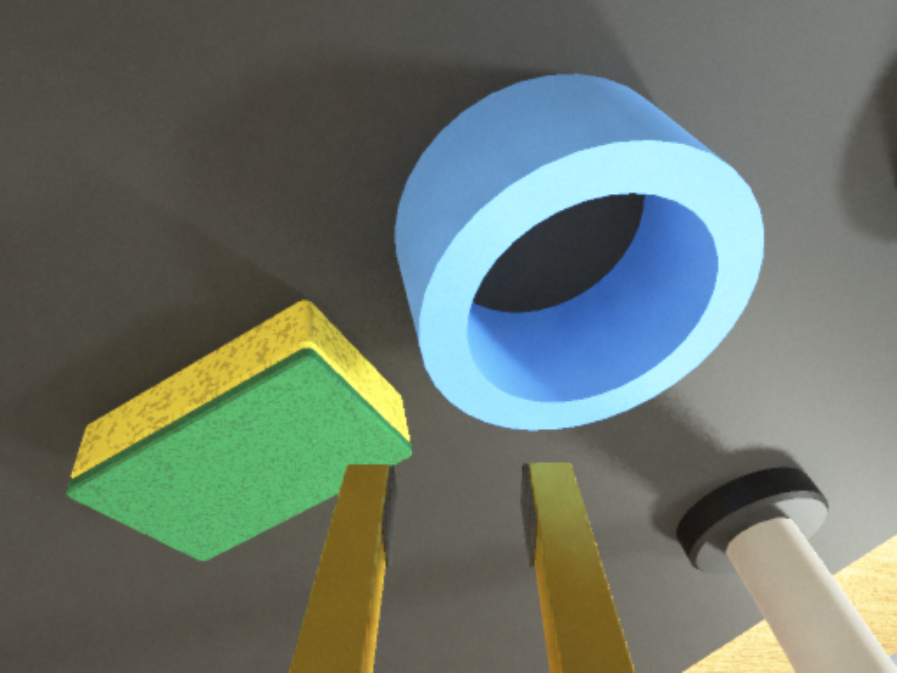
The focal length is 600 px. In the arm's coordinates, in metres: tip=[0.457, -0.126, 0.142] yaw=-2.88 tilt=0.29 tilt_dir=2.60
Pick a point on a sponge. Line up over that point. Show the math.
Sponge: pixel (242, 437)
Spot straight below the gripper: (421, 341)
Error right in the image ~ -0.061 m
Error up in the image ~ -0.046 m
Image right, in the arm's axes = (cos(yaw), sin(yaw)) = (cos(-2.88), sin(-2.88)) = (-0.966, -0.259)
Image up, in the arm's axes = (-sin(yaw), cos(yaw)) = (0.259, -0.966)
Move = error right * image right + error up * image up = -0.061 * (-0.966, -0.259) + (-0.046) * (0.259, -0.966) = (0.047, 0.060) m
New position = tip + move = (0.457, -0.126) + (0.047, 0.060) = (0.504, -0.066) m
Length of the move = sqrt(0.047**2 + 0.060**2) = 0.076 m
Lined up before moving (within 0.02 m)? 0.076 >= 0.02, so no
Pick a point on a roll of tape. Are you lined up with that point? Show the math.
Roll of tape: pixel (617, 319)
Spot straight below the gripper: (421, 341)
Error right in the image ~ 0.074 m
Error up in the image ~ -0.028 m (measured in the arm's xy plane; from this camera angle, the point appears above the landing spot)
Image right, in the arm's axes = (cos(yaw), sin(yaw)) = (cos(-2.88), sin(-2.88)) = (-0.966, -0.259)
Image up, in the arm's axes = (-sin(yaw), cos(yaw)) = (0.259, -0.966)
Move = error right * image right + error up * image up = 0.074 * (-0.966, -0.259) + (-0.028) * (0.259, -0.966) = (-0.079, 0.008) m
New position = tip + move = (0.457, -0.126) + (-0.079, 0.008) = (0.378, -0.118) m
Length of the move = sqrt((-0.079)**2 + 0.008**2) = 0.079 m
Lined up (within 0.02 m)? 0.079 >= 0.02, so no
